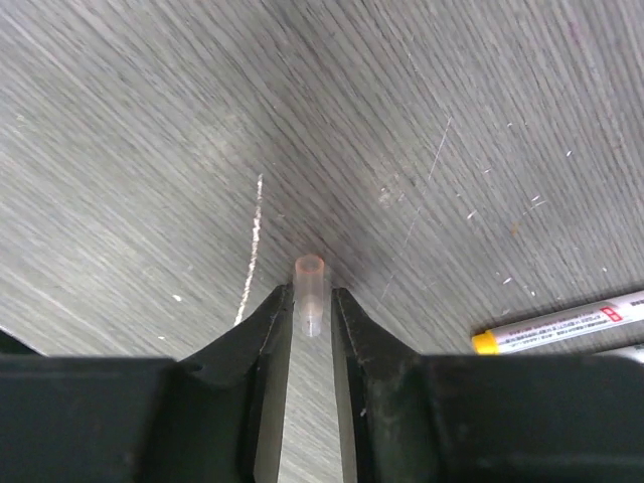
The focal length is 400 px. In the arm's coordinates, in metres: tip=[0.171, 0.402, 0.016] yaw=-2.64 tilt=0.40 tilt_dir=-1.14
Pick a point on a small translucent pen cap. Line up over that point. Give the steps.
Small translucent pen cap: at (309, 266)
Where the gripper would land: (310, 293)
Gap right in the picture ≈ -0.001 m
Gap up in the picture ≈ 0.011 m
Picture right, in the arm's axes = (cos(yaw), sin(yaw)) = (cos(-2.64), sin(-2.64)) = (-0.877, -0.481)
Picture up, in the arm's axes = (-sin(yaw), cos(yaw)) = (0.481, -0.877)
Move = gap right * picture right + gap up * picture up = -0.001 * (-0.877, -0.481) + 0.011 * (0.481, -0.877) = (0.006, -0.009) m
New position = tip + move = (0.171, 0.402) + (0.006, -0.009) = (0.177, 0.393) m
Length of the move = sqrt(0.006^2 + (-0.009)^2) = 0.011 m
Already lined up (within 0.02 m)? 0.011 < 0.02, so yes
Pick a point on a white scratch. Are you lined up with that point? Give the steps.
White scratch: at (260, 178)
Where the gripper would land: (310, 293)
Gap right in the picture ≈ -0.016 m
Gap up in the picture ≈ 0.045 m
Picture right, in the arm's axes = (cos(yaw), sin(yaw)) = (cos(-2.64), sin(-2.64)) = (-0.877, -0.481)
Picture up, in the arm's axes = (-sin(yaw), cos(yaw)) = (0.481, -0.877)
Move = gap right * picture right + gap up * picture up = -0.016 * (-0.877, -0.481) + 0.045 * (0.481, -0.877) = (0.036, -0.032) m
New position = tip + move = (0.171, 0.402) + (0.036, -0.032) = (0.207, 0.370) m
Length of the move = sqrt(0.036^2 + (-0.032)^2) = 0.048 m
Lined up (within 0.02 m)? 0.048 >= 0.02, so no
